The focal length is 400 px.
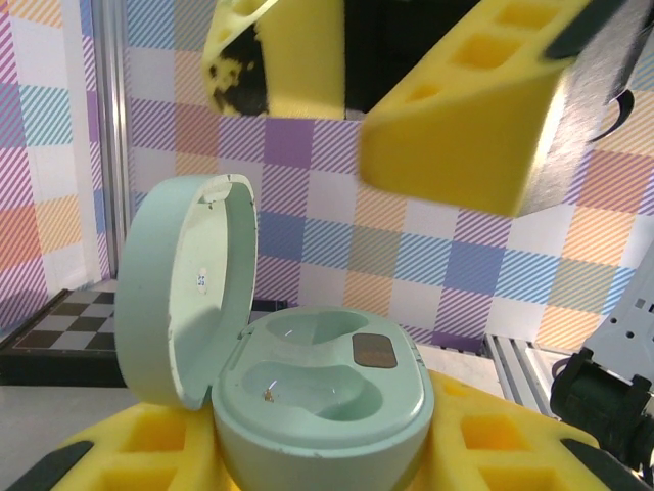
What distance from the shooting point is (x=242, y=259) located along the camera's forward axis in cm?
10.4

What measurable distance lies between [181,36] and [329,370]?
0.771 metres

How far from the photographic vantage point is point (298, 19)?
11.6 centimetres

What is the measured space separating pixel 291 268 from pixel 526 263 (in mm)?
416

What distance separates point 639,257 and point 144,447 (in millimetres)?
788

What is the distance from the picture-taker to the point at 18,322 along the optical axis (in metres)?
0.634

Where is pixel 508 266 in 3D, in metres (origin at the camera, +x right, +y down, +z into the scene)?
(0.321, 0.034, 0.685)

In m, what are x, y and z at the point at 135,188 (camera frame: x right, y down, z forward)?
(-0.371, -0.116, 0.796)

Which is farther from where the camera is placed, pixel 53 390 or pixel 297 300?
pixel 297 300

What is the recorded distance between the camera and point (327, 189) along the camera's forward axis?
0.715 m

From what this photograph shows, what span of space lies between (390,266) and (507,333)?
0.790 ft

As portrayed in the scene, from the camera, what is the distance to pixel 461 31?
7.9cm

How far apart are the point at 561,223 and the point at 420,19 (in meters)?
0.625

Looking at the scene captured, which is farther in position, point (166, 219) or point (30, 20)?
point (30, 20)

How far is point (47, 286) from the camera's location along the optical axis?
2.229 ft

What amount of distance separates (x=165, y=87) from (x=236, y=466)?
786 mm

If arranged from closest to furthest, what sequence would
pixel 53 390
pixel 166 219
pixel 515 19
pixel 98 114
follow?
pixel 166 219
pixel 515 19
pixel 53 390
pixel 98 114

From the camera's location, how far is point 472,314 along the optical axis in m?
0.721

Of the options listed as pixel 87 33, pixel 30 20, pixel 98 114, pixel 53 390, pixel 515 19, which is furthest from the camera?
pixel 98 114

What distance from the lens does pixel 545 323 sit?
69.8 centimetres

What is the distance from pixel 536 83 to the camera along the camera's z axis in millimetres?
65

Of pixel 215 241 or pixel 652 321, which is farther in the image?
pixel 652 321

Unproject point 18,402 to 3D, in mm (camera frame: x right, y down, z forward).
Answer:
(-347, 179, 456)
